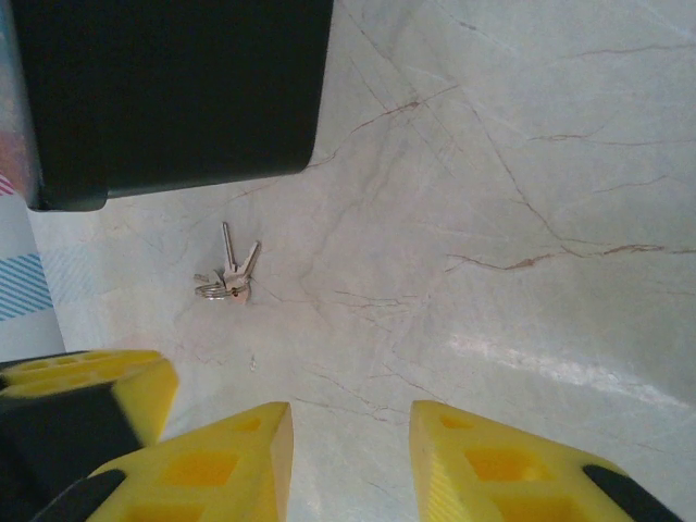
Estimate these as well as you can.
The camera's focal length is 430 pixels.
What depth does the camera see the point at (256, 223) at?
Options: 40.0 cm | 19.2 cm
19.2 cm
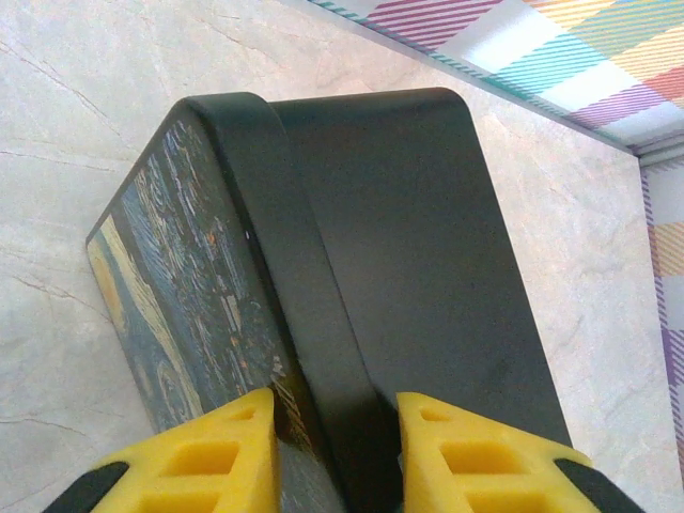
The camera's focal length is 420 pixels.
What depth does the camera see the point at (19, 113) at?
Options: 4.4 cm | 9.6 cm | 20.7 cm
20.7 cm
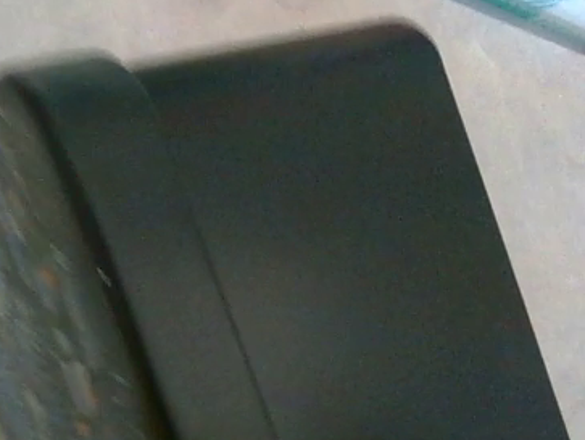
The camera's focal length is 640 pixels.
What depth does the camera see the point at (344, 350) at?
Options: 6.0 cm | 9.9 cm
9.9 cm
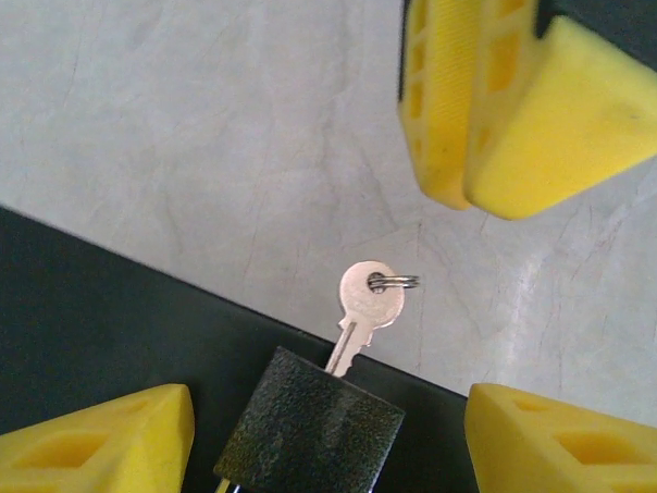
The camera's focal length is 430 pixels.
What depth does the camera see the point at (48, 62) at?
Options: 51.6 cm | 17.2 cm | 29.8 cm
29.8 cm
